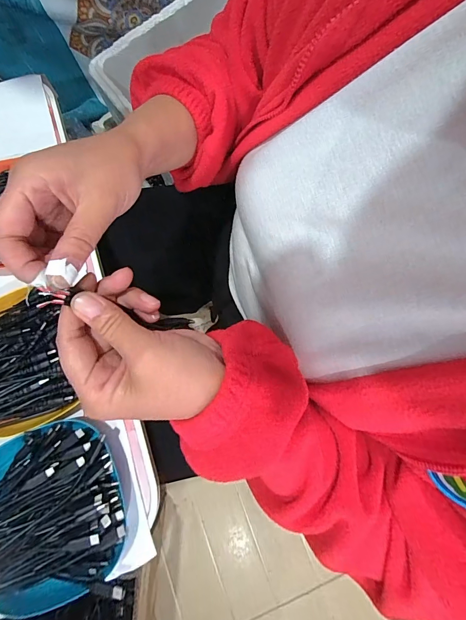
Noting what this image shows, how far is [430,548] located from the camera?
0.265 m

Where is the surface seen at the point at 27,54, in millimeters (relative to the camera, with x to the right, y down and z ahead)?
(-428, -535, 575)

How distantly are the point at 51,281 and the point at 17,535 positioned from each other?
266 millimetres

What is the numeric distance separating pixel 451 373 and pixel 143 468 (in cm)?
30.4

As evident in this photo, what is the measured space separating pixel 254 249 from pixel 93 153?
160 mm

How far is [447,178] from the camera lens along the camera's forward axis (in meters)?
0.171

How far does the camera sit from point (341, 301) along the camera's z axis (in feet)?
0.774

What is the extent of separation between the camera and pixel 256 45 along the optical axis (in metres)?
0.248

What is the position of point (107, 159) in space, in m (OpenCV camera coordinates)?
(-0.084, -0.102, 0.203)

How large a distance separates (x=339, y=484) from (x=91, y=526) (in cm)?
22.3

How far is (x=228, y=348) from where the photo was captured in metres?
0.241

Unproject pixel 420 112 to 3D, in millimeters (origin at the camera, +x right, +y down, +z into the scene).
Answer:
(98, -107, 168)

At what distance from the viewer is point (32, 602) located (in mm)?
342

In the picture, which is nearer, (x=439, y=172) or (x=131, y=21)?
(x=439, y=172)

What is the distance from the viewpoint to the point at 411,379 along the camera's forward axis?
20.8cm

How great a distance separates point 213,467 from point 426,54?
0.256m

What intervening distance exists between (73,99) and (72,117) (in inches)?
2.72

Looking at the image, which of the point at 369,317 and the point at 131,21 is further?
the point at 131,21

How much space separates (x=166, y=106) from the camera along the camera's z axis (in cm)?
25.5

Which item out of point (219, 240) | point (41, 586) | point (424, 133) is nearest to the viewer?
point (424, 133)

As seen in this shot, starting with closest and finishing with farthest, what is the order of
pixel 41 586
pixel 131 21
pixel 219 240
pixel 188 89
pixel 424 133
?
pixel 424 133 → pixel 188 89 → pixel 41 586 → pixel 219 240 → pixel 131 21

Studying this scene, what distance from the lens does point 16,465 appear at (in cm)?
34.8

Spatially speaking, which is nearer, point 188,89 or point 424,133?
point 424,133
